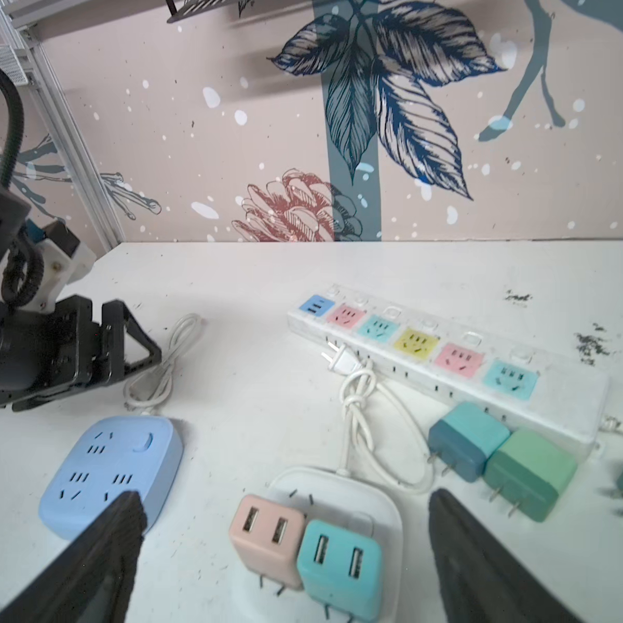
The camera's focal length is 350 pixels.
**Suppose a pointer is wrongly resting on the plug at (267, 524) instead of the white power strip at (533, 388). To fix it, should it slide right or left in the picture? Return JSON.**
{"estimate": "right"}

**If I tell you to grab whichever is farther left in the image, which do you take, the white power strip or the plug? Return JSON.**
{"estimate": "the plug"}

